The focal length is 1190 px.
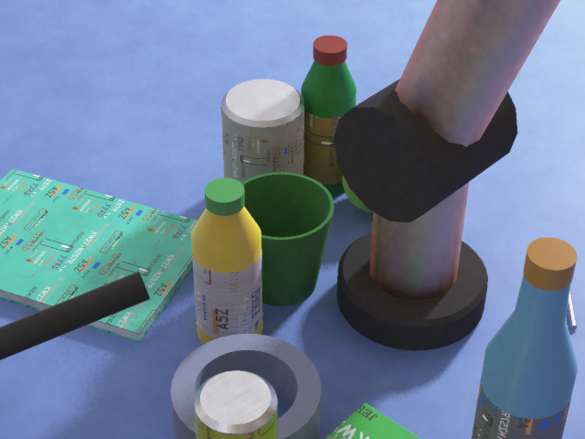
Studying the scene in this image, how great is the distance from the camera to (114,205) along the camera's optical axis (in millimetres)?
1094

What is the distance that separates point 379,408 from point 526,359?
0.667 feet

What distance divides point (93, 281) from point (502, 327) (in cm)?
39.5

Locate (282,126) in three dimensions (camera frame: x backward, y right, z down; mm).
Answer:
(-1032, -8, -81)

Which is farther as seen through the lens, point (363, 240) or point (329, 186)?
point (329, 186)

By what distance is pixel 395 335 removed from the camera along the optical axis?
957 mm

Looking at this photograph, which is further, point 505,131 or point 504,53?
point 505,131

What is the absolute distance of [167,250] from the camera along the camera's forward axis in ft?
3.433

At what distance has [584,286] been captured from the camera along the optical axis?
103.0cm

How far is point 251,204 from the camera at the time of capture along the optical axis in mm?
1012

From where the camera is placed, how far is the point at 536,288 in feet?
2.353

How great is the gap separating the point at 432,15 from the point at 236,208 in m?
0.207

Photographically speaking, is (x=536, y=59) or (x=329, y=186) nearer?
(x=329, y=186)

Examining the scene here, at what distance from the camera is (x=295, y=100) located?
105.2 cm

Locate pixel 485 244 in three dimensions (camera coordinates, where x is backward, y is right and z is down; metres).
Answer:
(-1.072, 0.174, 0.023)

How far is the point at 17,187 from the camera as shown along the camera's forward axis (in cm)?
111.4

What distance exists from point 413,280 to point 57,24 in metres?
0.615
